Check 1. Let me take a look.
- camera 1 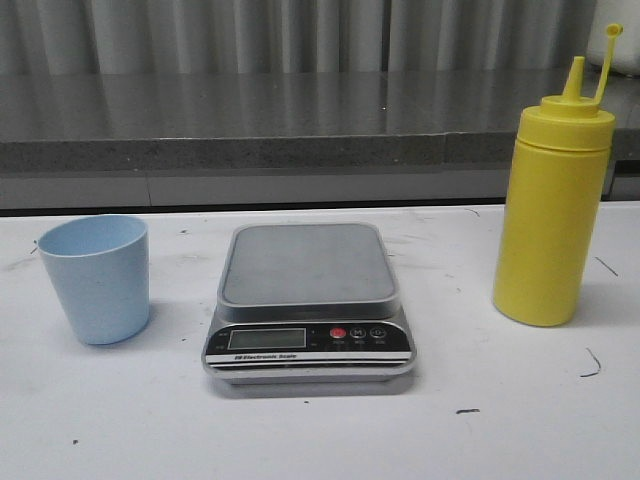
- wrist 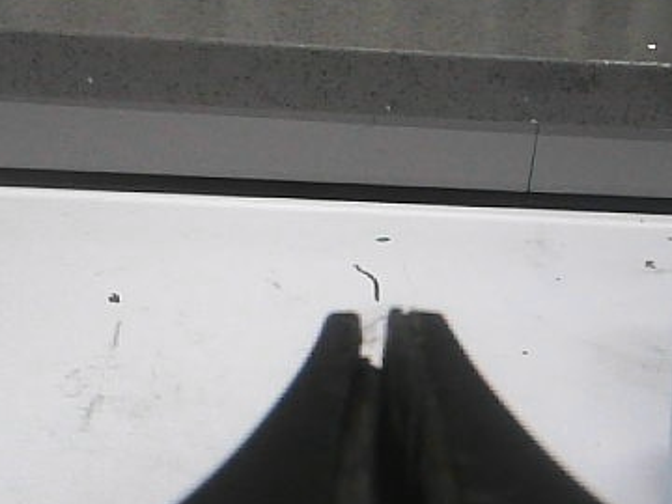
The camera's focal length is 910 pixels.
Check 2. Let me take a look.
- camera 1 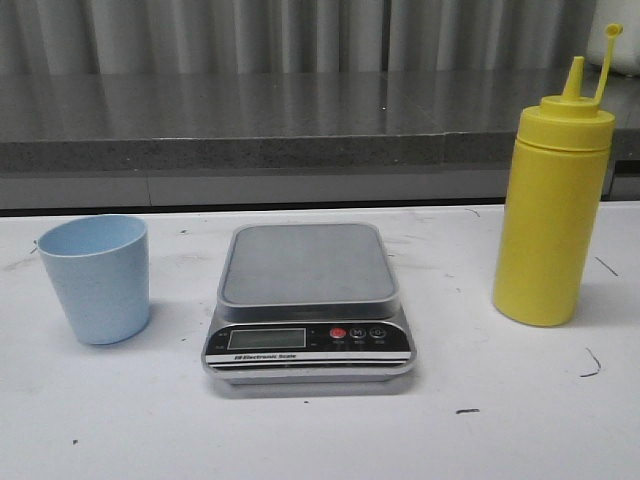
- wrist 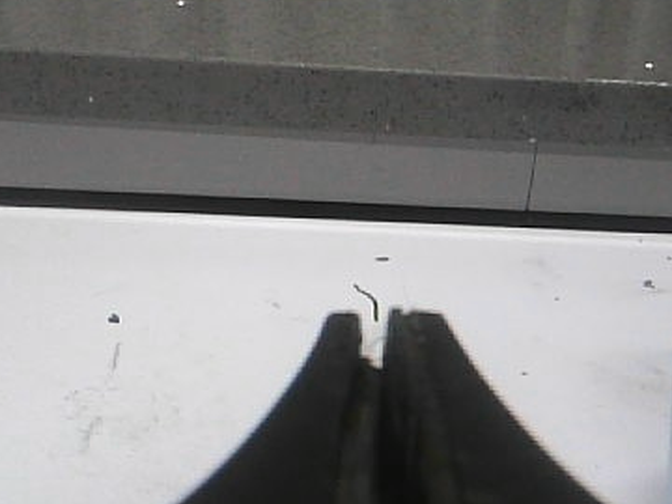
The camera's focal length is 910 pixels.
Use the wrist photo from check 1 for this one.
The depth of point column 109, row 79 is 51.7 centimeters.
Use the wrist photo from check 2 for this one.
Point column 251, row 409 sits 39.9 centimeters from the camera.
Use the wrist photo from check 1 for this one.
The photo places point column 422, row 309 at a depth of 44.9 centimeters.
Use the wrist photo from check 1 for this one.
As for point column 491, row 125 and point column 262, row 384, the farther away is point column 491, row 125.
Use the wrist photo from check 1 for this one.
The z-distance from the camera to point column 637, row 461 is 36.9 centimeters.
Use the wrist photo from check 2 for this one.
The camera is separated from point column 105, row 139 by 53.5 centimeters.
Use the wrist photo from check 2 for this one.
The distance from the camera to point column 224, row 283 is 48.6 centimeters.
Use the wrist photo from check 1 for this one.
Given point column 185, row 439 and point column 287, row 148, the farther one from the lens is point column 287, row 148.
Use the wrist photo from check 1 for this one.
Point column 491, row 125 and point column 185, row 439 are 25.7 centimeters apart.
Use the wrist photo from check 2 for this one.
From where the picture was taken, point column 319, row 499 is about 7.8 centimeters away.
